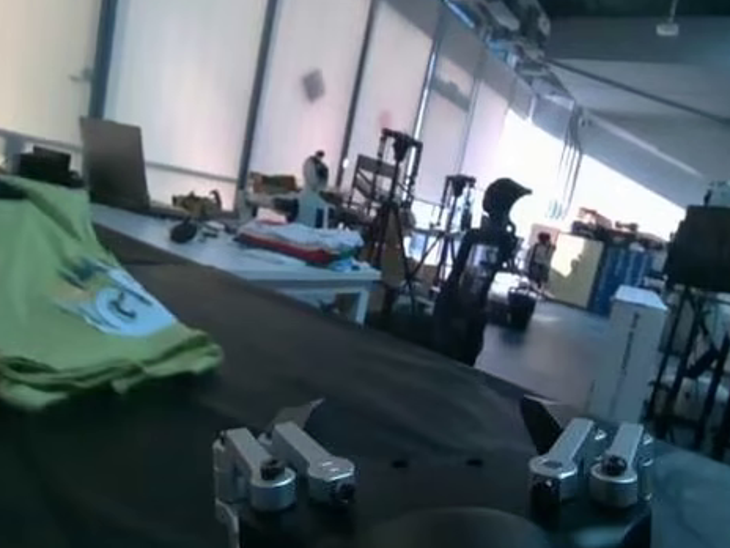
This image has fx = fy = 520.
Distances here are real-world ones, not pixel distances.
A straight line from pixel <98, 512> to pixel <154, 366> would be 18.4 cm long.
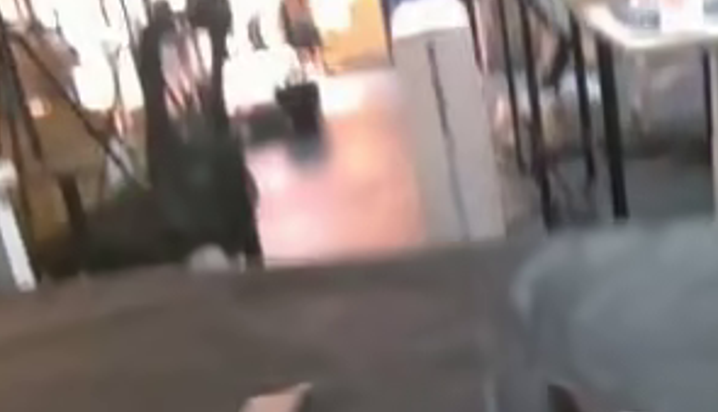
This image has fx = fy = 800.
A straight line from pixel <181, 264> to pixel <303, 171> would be 226.0 cm long.
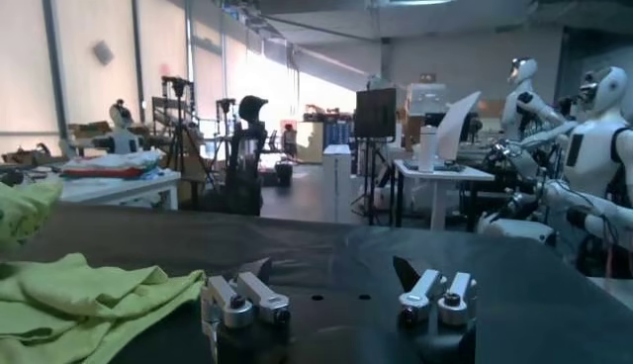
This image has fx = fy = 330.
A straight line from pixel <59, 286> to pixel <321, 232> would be 39.5 cm long.
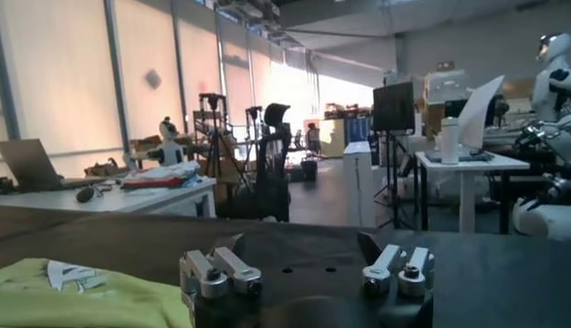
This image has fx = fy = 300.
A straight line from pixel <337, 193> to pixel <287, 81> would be 360.2 cm long.
